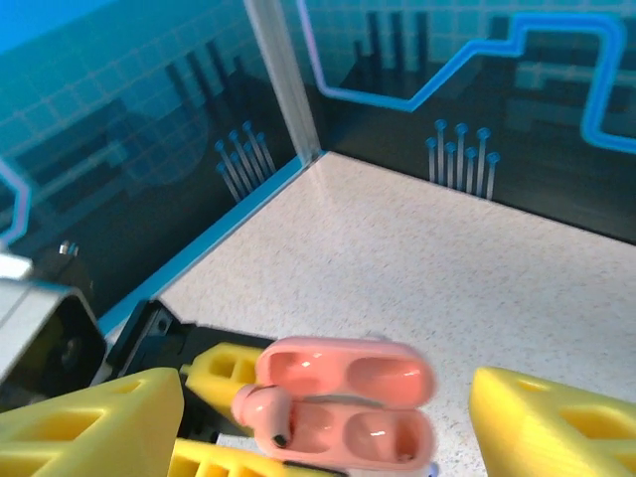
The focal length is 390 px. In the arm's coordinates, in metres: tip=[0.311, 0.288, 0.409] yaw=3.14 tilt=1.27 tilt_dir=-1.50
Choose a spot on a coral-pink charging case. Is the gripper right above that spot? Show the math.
Coral-pink charging case: at (388, 436)
Where the gripper would land: (360, 454)
Gap right in the image ≈ 0.009 m
Gap up in the image ≈ 0.006 m
Image right, in the arm's axes = (cos(yaw), sin(yaw)) = (cos(3.14), sin(3.14)) = (-1.000, 0.002)
Image up, in the arm's axes = (-sin(yaw), cos(yaw)) = (-0.002, -1.000)
Move = gap right * image right + gap up * image up = 0.009 * (-1.000, 0.002) + 0.006 * (-0.002, -1.000) = (-0.009, -0.006) m
Target = tip + move = (0.311, 0.288) + (-0.009, -0.006) = (0.302, 0.282) m
Distance to move = sqrt((-0.009)^2 + (-0.006)^2) = 0.011 m
Lined up (within 0.02 m)? 0.011 < 0.02, so yes
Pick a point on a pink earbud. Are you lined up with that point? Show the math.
Pink earbud: at (261, 409)
Where the gripper would land: (360, 454)
Gap right in the image ≈ -0.031 m
Gap up in the image ≈ 0.013 m
Image right, in the arm's axes = (cos(yaw), sin(yaw)) = (cos(3.14), sin(3.14)) = (-1.000, 0.002)
Image up, in the arm's axes = (-sin(yaw), cos(yaw)) = (-0.002, -1.000)
Move = gap right * image right + gap up * image up = -0.031 * (-1.000, 0.002) + 0.013 * (-0.002, -1.000) = (0.031, -0.013) m
Target = tip + move = (0.311, 0.288) + (0.031, -0.013) = (0.342, 0.275) m
Distance to move = sqrt(0.031^2 + (-0.013)^2) = 0.034 m
Lined up (within 0.02 m)? 0.034 >= 0.02, so no
